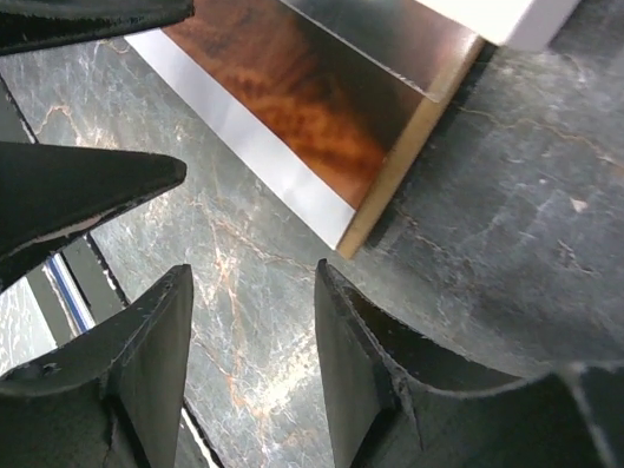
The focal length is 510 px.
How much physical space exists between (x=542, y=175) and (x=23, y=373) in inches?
4.42

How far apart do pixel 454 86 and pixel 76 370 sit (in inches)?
4.15

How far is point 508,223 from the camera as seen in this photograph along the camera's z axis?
0.424ft

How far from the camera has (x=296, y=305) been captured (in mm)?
186

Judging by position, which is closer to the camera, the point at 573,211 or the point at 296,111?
the point at 573,211

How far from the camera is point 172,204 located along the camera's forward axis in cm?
23.2

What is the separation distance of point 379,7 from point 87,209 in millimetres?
110

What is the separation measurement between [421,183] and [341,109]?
3.2cm

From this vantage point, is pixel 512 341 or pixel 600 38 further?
pixel 512 341

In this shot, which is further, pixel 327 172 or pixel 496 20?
pixel 327 172

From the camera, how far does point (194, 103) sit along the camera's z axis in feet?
0.644

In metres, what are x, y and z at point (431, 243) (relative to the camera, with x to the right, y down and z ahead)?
(0.032, 0.002, 0.145)

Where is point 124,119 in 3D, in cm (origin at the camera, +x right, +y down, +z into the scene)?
(-9.6, -5.8, 25.0)

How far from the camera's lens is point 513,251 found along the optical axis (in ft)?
0.425

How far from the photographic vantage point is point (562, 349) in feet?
0.415

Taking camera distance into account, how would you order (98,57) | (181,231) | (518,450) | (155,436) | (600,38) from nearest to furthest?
(518,450) < (155,436) < (600,38) < (181,231) < (98,57)

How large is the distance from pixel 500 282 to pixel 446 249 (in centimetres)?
1.6

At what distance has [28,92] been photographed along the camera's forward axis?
0.337 metres

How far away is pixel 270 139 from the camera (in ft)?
0.562

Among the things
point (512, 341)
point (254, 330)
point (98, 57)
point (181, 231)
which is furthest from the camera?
point (98, 57)

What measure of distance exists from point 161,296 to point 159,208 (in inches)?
5.43

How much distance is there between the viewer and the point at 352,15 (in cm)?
14.2

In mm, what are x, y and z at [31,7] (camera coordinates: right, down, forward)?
(-67, -54, 113)
